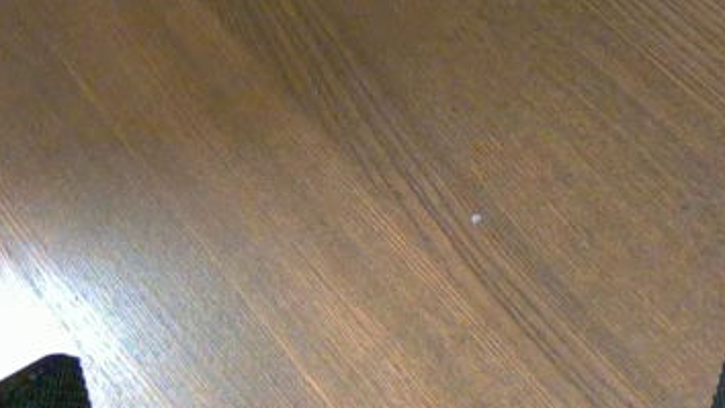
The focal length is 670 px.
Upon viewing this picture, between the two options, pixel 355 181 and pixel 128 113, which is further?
pixel 128 113

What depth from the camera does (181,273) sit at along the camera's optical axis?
40.9 centimetres

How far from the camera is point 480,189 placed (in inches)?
14.98

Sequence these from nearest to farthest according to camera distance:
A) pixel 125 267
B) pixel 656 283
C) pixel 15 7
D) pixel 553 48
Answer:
pixel 656 283 → pixel 553 48 → pixel 125 267 → pixel 15 7

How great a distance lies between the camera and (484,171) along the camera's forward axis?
0.382 meters

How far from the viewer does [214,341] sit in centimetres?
39.7

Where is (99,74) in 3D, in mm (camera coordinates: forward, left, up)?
(445, 173, 86)

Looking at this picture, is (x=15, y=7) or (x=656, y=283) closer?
(x=656, y=283)

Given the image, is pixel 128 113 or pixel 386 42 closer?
pixel 386 42

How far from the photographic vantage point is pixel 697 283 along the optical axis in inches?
13.69

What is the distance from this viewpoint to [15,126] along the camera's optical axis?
45.1cm

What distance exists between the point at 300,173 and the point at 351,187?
1.30 inches

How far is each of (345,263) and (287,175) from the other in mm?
64

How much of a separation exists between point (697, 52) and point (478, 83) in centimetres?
12.8

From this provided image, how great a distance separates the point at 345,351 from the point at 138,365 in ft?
0.406

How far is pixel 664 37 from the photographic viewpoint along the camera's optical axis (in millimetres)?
373

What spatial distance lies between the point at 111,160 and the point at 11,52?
4.54 inches

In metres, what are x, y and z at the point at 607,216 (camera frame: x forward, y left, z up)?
(0.363, -0.136, -0.007)

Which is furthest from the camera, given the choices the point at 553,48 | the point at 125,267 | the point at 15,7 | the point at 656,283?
the point at 15,7

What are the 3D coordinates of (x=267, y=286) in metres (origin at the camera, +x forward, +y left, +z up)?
(0.397, 0.055, -0.047)

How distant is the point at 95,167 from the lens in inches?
17.07

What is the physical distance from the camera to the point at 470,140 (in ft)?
1.269

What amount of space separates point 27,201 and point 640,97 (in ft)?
1.260
